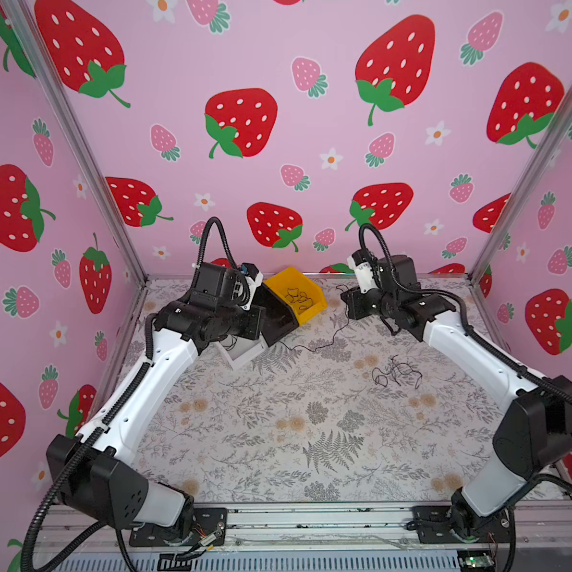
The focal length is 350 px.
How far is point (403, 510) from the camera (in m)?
0.786
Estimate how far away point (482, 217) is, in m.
1.100
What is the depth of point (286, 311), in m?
1.049
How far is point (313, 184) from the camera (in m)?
1.007
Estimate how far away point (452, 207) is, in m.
1.069
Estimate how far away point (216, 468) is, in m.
0.835
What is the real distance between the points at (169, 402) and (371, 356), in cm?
58.3
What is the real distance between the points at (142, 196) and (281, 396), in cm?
70.3
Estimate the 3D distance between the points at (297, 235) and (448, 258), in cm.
54.1
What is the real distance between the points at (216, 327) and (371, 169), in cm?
67.9
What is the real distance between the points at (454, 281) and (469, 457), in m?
0.615
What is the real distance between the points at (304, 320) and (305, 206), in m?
0.348
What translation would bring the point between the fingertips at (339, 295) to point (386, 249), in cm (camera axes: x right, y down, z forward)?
5.3, -7.4, -22.3
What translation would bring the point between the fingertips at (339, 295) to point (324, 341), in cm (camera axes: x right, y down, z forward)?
-1.6, 13.0, 21.0
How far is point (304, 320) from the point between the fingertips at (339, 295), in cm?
24.8
